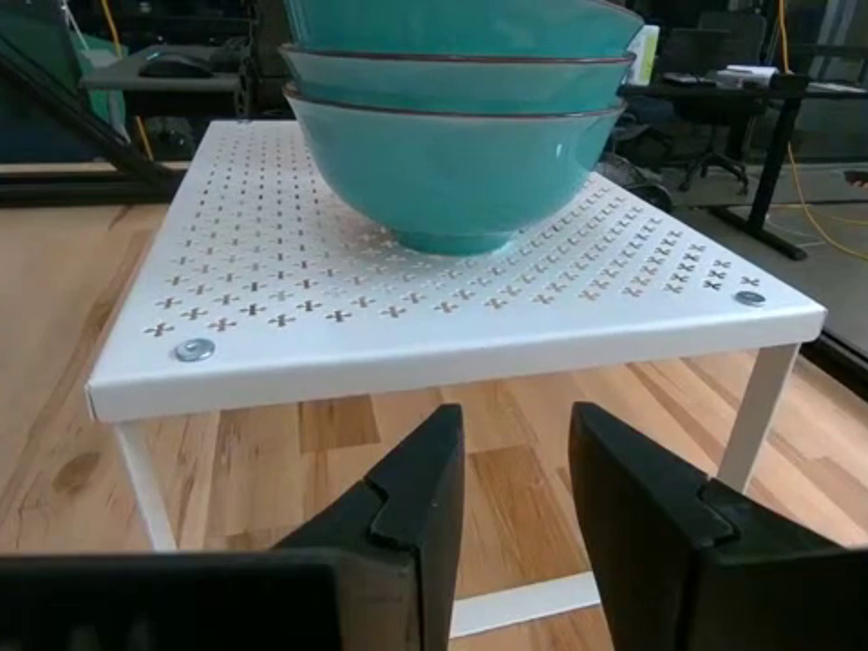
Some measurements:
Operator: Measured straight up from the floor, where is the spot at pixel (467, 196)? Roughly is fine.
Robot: 0.17 meters.
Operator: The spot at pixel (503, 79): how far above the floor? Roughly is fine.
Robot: 0.20 meters.
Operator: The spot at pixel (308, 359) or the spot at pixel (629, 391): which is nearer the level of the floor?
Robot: The spot at pixel (629, 391).
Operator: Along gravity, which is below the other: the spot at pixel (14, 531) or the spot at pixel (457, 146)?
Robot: The spot at pixel (14, 531).
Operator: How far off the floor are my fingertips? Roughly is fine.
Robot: 0.16 meters.
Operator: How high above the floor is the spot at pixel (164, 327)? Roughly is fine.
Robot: 0.14 meters.
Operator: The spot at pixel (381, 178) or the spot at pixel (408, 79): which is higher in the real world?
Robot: The spot at pixel (408, 79).
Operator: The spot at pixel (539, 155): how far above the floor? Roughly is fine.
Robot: 0.18 meters.
